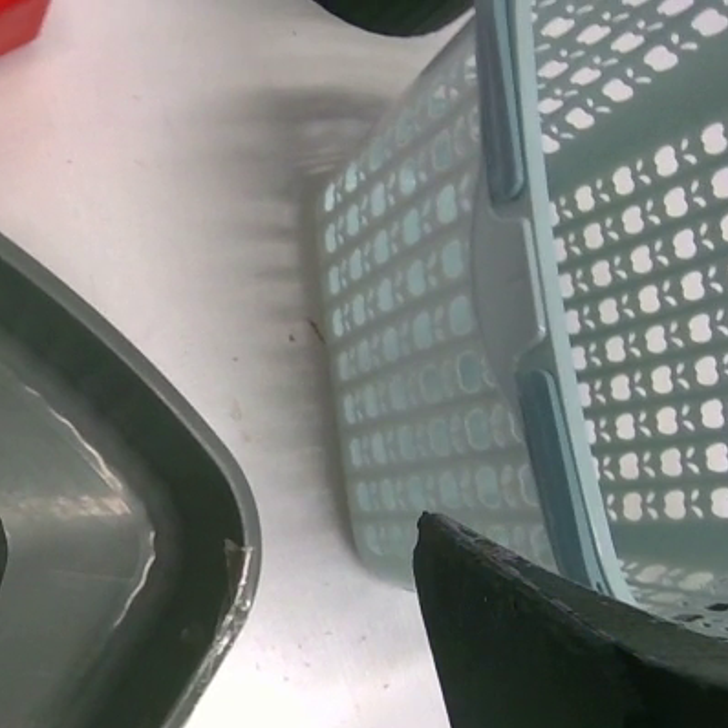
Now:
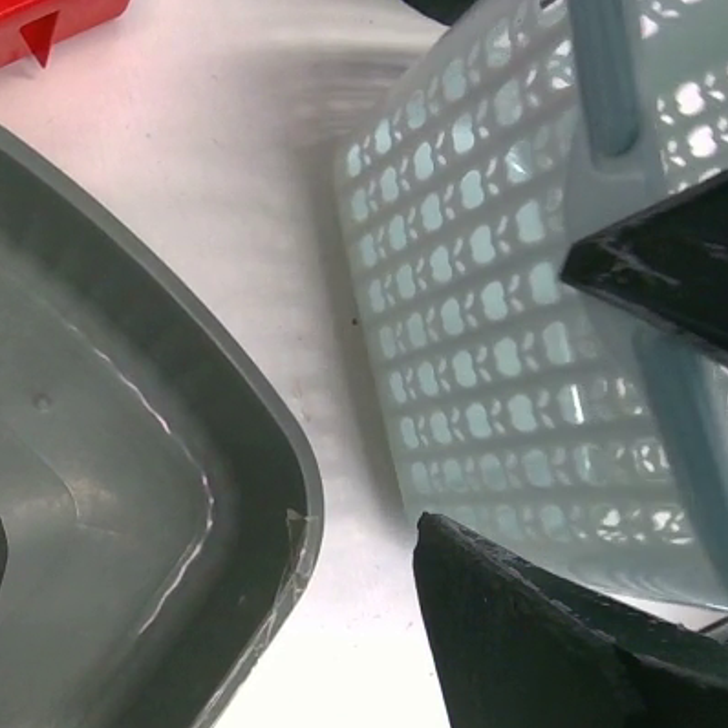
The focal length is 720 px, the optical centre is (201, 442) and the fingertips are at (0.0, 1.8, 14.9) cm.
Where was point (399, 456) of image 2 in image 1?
[349, 476]
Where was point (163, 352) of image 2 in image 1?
[93, 386]
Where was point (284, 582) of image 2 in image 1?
[224, 615]
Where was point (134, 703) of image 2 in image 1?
out of view
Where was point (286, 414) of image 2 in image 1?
[217, 443]
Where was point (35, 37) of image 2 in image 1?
out of view
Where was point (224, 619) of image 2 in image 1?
[169, 650]
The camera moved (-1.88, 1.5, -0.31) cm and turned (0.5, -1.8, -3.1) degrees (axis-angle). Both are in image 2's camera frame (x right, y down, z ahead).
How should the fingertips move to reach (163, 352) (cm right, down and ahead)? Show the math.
Same point in image 1: (93, 386)
Lens distortion: small
Corrected for the turn = (93, 386) rotated by (-0.5, 1.8, 3.1) degrees = (119, 387)
Shift in x = 119 - 163 = -44 px
Pixels from centre = 119 - 201 = -82 px
Depth = (focal length * move right - pixels from centre * move ahead) / shift = (720 * (-1.88) - (-82) * (-0.31)) / (-44) = (-1353.6 - 25.42) / (-44) = -1379.02 / (-44) = 31.3 cm
Right of the camera = (x - centre x) * depth / focal length = (163 - 201) * 31.3 / 720 = -1.7 cm
Down from the camera = (y - centre y) * depth / focal length = (352 - 442) * 31.3 / 720 = -3.9 cm
Offset = (right, down, depth) - fingertips = (-1.7, -3.9, 31.3) - (0.0, 1.8, 14.9) = (-1.7, -5.7, 16.4) cm
If I closed now, would that point be between the fingertips? no
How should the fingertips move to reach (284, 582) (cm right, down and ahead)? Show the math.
Same point in image 1: (224, 615)
Lens distortion: small
Corrected for the turn = (224, 615) rotated by (-0.5, 1.8, 3.1) degrees = (237, 623)
Shift in x = 237 - 284 = -47 px
Pixels from centre = 237 - 201 = 36 px
Depth = (focal length * move right - pixels from centre * move ahead) / shift = (720 * (-1.88) - 36 * (-0.31)) / (-47) = (-1353.6 - (-11.16)) / (-47) = -1342.44 / (-47) = 28.6 cm
Right of the camera = (x - centre x) * depth / focal length = (284 - 201) * 28.6 / 720 = 3.3 cm
Down from the camera = (y - centre y) * depth / focal length = (582 - 442) * 28.6 / 720 = 5.6 cm
Offset = (right, down, depth) - fingertips = (3.3, 5.6, 28.6) - (0.0, 1.8, 14.9) = (3.3, 3.8, 13.7) cm
If I closed now, would that point be between the fingertips? no
